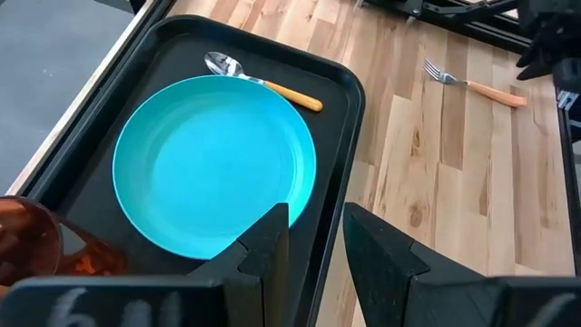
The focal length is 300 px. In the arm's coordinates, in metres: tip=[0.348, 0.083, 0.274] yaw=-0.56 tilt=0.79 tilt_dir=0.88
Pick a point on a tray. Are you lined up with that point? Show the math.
Tray: pixel (340, 108)
Spot straight below the gripper: (273, 276)
Error right in the image ~ 0.102 m
Error up in the image ~ 0.257 m
Image right, in the arm's axes = (cos(yaw), sin(yaw)) = (cos(-0.56), sin(-0.56)) = (0.847, -0.531)
Image up, in the arm's axes = (-sin(yaw), cos(yaw)) = (0.531, 0.847)
Move = error right * image right + error up * image up = 0.102 * (0.847, -0.531) + 0.257 * (0.531, 0.847) = (0.223, 0.164) m
Target = tip + move = (0.348, 0.083) + (0.223, 0.164) = (0.571, 0.247) m
Distance to move = sqrt(0.223**2 + 0.164**2) = 0.277 m
Lined up (within 0.02 m)? 0.277 >= 0.02, so no
